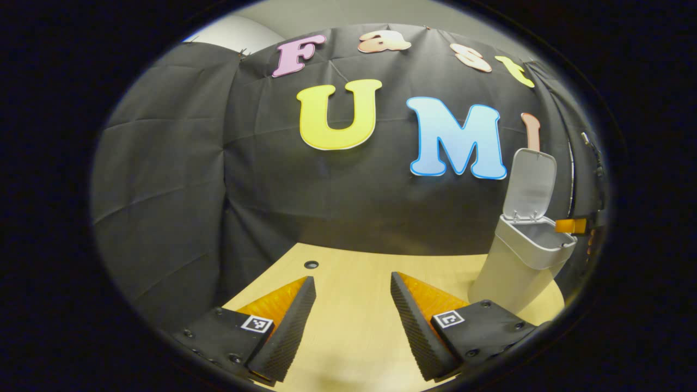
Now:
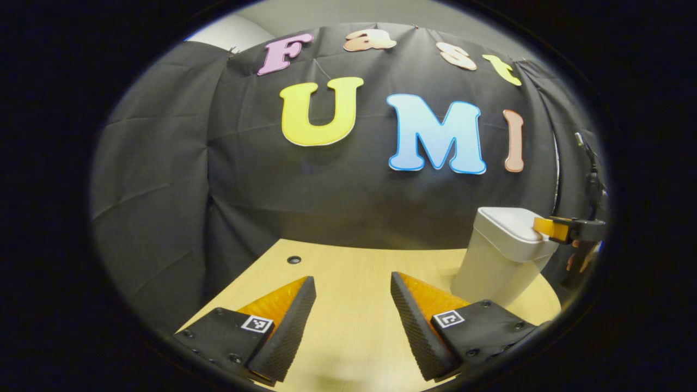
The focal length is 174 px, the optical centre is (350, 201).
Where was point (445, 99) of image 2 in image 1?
[465, 102]
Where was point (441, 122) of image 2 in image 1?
[462, 125]
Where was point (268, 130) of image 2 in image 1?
[286, 133]
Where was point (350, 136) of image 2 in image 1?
[370, 140]
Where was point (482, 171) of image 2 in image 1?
[503, 176]
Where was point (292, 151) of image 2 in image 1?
[311, 154]
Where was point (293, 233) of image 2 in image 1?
[311, 238]
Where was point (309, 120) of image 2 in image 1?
[327, 123]
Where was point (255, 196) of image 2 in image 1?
[273, 200]
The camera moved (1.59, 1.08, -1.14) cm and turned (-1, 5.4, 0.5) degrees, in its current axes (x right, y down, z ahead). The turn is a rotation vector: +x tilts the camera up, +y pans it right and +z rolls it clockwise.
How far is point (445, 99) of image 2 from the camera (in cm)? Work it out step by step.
Match in image 1: (465, 102)
Lens distortion: too large to triangulate
Depth by eye ≈ 52.6 cm
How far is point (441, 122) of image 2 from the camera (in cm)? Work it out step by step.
Match in image 1: (462, 125)
Lens distortion: too large to triangulate
Depth by eye ≈ 55.4 cm
